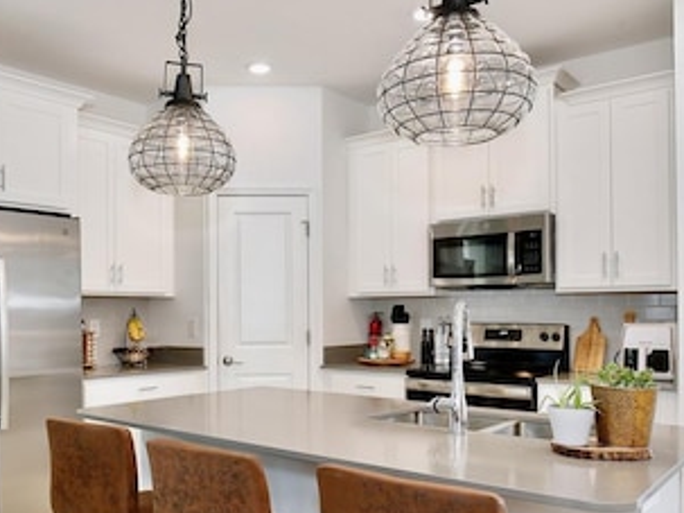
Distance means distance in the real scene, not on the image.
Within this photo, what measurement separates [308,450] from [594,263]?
2704mm

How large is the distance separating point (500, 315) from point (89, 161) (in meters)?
2.84

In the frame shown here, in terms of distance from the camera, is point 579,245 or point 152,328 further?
point 152,328

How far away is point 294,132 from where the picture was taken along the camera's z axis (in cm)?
486

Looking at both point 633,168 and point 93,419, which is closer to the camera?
point 93,419

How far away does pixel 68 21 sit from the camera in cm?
365

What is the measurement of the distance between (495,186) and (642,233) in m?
0.90

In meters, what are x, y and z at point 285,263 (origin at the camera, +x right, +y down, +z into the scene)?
(-0.40, 0.05, 4.77)

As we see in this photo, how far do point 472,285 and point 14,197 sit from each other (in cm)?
275

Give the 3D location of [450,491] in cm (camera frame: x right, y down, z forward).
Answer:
(21, 46, 140)

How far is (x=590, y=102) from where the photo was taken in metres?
4.18

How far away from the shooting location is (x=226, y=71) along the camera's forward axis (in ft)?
14.8

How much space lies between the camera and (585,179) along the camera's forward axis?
13.7 feet

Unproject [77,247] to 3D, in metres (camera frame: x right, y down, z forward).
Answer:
(-1.47, -0.05, 3.78)

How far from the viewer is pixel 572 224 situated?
4197 millimetres

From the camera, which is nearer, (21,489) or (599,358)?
(21,489)

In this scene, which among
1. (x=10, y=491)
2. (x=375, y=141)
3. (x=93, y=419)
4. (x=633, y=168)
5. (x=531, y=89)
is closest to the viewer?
(x=531, y=89)

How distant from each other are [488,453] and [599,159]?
265 centimetres

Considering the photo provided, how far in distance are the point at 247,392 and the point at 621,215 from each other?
227 cm

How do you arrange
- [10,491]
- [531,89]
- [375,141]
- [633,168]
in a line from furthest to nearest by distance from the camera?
[375,141] > [633,168] > [10,491] > [531,89]

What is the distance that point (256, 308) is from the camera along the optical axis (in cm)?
474

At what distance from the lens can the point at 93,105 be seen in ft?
16.0

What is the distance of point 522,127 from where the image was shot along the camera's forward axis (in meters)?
4.40
